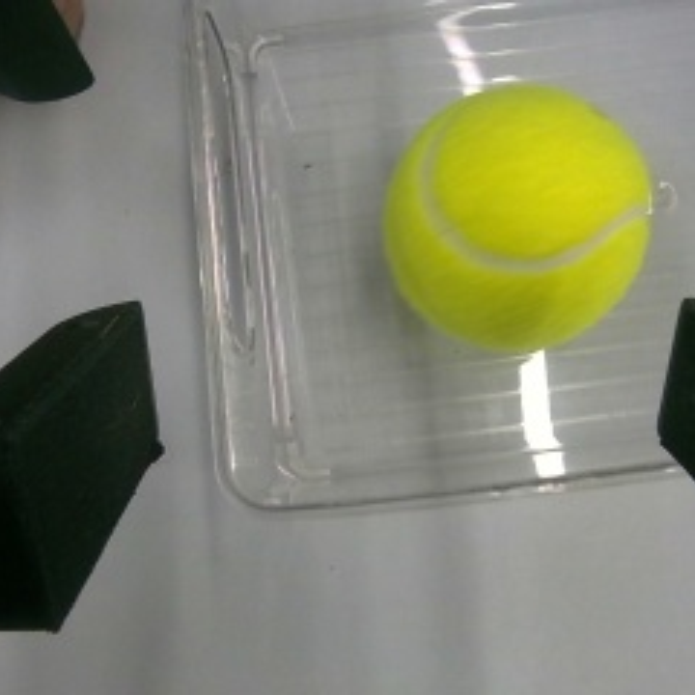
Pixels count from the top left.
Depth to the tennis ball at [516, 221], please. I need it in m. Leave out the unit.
0.137
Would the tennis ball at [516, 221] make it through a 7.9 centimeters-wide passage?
Yes
